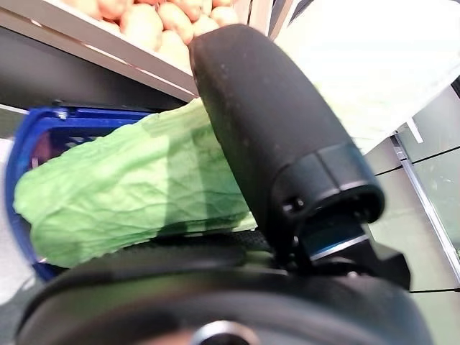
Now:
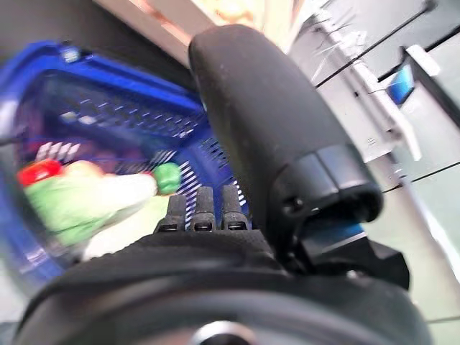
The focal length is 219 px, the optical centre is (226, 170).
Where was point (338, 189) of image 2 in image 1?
on the gripper
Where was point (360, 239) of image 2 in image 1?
on the gripper
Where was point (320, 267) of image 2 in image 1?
on the gripper
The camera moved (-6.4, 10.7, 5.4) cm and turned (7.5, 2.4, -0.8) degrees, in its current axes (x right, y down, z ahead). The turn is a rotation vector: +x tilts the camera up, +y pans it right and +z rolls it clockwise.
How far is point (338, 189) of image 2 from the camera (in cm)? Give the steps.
In image 1: it moves with the camera, so can't triangulate
Depth ≈ 5.3 cm
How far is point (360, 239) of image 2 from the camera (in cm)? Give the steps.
In image 1: it moves with the camera, so can't triangulate
Depth ≈ 5.9 cm
